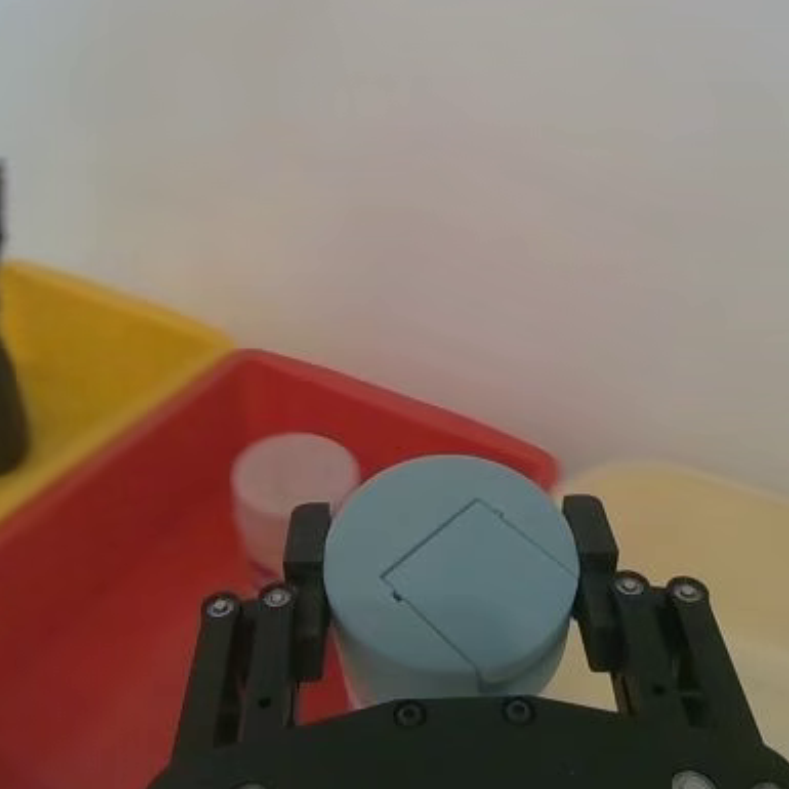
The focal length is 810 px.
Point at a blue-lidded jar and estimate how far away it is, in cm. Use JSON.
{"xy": [451, 560], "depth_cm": 14.9}
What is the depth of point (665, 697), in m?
0.13
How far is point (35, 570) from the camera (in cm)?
29.7
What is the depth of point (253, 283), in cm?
46.1
